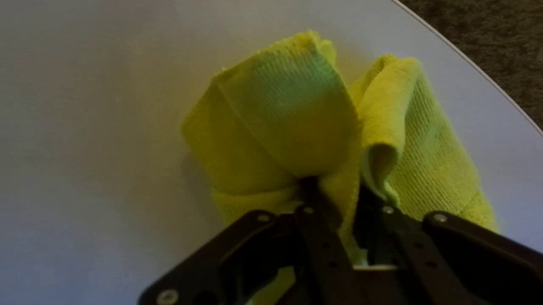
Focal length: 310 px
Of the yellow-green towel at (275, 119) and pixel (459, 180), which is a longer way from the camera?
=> Pixel (459, 180).
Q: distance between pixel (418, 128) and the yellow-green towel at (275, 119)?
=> 3.1 inches.
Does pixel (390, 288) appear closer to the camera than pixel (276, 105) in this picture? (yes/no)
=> Yes.
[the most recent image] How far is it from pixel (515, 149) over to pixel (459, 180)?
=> 2.4 inches.
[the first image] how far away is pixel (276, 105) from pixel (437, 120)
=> 3.7 inches.
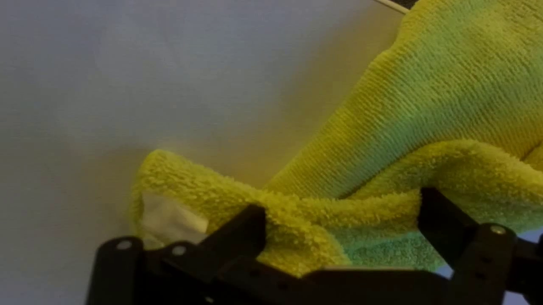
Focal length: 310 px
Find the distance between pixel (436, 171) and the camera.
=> 5.7 inches.
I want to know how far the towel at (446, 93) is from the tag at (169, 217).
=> 5.5 inches.
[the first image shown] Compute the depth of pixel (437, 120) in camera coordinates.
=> 6.6 inches.
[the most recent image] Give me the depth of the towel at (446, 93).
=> 5.3 inches.
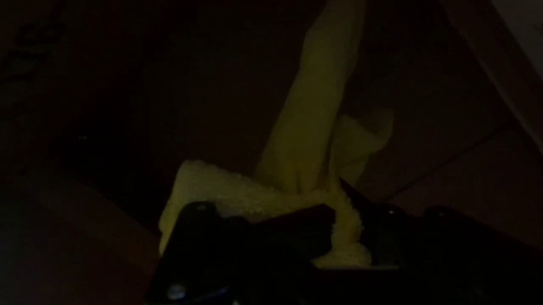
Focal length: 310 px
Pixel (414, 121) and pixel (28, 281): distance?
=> 14.1 inches.
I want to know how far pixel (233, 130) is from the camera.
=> 13.2 inches.
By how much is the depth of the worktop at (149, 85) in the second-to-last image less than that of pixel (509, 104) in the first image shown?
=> 1.9 inches.
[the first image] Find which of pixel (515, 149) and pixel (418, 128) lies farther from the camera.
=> Pixel (515, 149).
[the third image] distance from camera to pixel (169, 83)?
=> 12.7 inches.
